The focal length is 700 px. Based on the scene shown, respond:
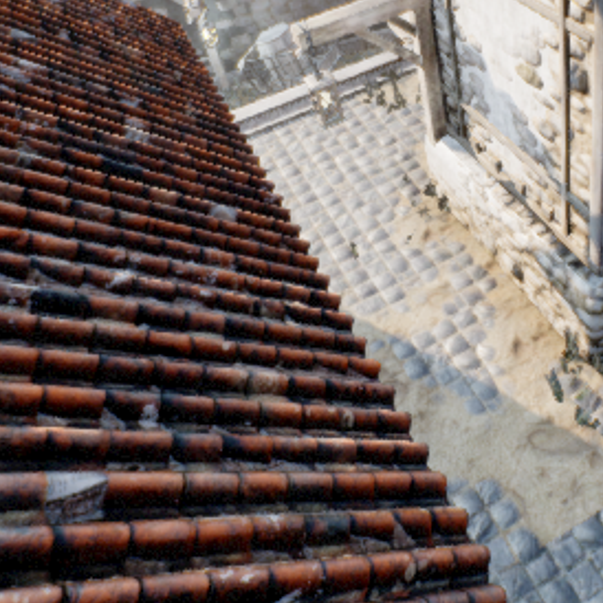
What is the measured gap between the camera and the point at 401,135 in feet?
33.4

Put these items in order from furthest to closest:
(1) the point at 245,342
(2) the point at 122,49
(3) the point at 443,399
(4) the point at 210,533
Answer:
1. (3) the point at 443,399
2. (2) the point at 122,49
3. (1) the point at 245,342
4. (4) the point at 210,533

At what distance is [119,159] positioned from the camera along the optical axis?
14.6ft

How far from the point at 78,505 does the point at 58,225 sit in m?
1.52

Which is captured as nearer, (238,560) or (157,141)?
(238,560)

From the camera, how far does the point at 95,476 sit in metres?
2.57

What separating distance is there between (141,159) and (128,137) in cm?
34

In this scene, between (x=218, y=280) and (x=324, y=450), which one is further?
(x=218, y=280)

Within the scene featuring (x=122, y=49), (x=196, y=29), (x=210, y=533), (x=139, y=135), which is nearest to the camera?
(x=210, y=533)

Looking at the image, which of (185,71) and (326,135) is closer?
(185,71)

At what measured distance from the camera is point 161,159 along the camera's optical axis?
474 cm

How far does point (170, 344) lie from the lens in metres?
3.29

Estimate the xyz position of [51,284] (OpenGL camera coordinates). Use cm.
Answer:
(-106, 11, -327)

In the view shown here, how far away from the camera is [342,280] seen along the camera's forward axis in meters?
8.59

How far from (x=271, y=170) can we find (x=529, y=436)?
216 inches

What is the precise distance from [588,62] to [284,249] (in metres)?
2.76

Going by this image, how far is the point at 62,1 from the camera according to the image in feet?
20.2

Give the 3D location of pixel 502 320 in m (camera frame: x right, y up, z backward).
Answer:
(2.21, -0.17, -7.60)

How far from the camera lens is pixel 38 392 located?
107 inches

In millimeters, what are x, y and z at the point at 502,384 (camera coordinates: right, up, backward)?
(2040, -780, -7124)

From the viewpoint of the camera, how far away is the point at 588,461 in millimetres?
6410

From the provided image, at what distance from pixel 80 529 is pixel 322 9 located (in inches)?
695

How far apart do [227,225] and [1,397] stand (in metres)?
1.98
